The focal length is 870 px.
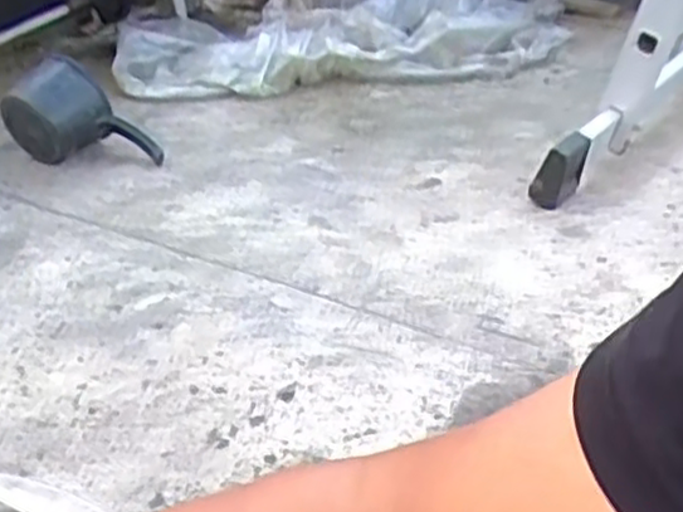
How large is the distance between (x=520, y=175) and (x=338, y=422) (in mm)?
570

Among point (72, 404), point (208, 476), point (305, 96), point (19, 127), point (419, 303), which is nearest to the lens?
point (208, 476)

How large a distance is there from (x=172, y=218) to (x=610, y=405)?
3.336ft

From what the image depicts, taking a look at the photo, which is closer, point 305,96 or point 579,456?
point 579,456

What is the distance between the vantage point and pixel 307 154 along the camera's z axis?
1.347 m

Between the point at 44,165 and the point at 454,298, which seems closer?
the point at 454,298

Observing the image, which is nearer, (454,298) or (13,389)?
(13,389)

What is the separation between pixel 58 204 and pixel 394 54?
2.237ft

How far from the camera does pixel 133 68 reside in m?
1.586

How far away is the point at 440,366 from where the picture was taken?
2.976ft

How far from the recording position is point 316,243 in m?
1.118

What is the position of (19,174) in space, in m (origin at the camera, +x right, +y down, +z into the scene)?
(-0.491, -0.124, 1.340)

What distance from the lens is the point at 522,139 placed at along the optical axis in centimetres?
139.6

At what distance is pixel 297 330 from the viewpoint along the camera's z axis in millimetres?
972

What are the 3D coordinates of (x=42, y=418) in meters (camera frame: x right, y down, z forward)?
(-0.301, 0.163, 0.875)

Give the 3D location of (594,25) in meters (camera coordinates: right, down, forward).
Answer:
(0.522, -0.475, 1.794)

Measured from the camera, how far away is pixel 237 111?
1.491m

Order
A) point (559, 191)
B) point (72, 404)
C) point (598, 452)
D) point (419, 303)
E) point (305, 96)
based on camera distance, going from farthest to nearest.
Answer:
point (305, 96) > point (559, 191) > point (419, 303) > point (72, 404) > point (598, 452)

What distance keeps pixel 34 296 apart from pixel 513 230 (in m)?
0.607

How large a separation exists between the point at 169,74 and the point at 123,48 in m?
0.112

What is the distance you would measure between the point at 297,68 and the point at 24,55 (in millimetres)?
583

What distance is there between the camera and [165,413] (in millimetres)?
867

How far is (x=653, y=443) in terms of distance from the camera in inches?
8.63
